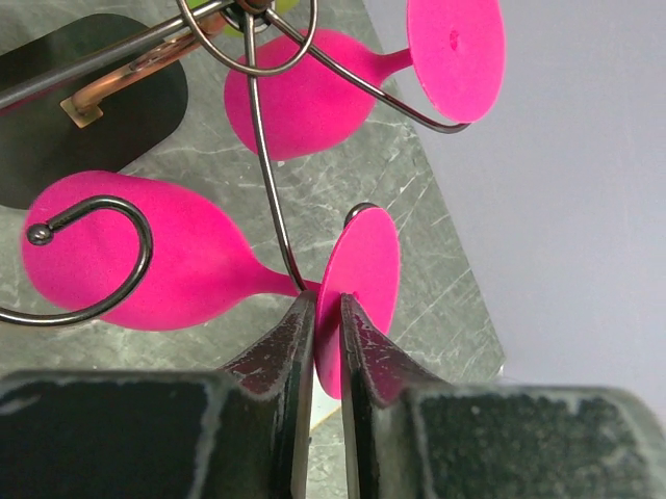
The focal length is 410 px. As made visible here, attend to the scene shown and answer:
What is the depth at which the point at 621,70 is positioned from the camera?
457 mm

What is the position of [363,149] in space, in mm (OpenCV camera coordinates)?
(49, -160, 630)

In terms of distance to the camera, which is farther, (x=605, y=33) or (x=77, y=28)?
(x=605, y=33)

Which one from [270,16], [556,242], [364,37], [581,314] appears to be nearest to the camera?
[270,16]

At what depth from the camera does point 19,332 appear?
36.2 cm

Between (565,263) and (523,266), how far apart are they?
0.082m

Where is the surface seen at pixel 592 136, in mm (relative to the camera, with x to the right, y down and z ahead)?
(341, -151, 526)

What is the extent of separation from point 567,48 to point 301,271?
1.410 feet

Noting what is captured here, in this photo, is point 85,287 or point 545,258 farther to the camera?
point 545,258

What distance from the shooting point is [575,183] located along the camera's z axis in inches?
23.10

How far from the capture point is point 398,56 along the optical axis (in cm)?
21.1

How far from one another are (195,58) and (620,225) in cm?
61.2

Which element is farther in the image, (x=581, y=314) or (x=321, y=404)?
(x=581, y=314)

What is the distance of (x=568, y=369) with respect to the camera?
89.7 cm

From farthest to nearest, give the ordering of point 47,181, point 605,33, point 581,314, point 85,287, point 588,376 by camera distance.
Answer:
point 588,376 → point 581,314 → point 605,33 → point 47,181 → point 85,287

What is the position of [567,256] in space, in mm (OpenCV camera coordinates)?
(401, 7, 688)

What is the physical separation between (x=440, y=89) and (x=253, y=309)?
40.2 centimetres

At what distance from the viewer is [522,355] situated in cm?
97.4

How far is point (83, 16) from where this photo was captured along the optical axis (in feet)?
1.214

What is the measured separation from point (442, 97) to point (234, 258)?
0.407 ft

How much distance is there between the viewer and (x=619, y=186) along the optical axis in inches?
21.56

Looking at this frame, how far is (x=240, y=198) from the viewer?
19.57 inches

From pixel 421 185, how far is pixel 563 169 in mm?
229
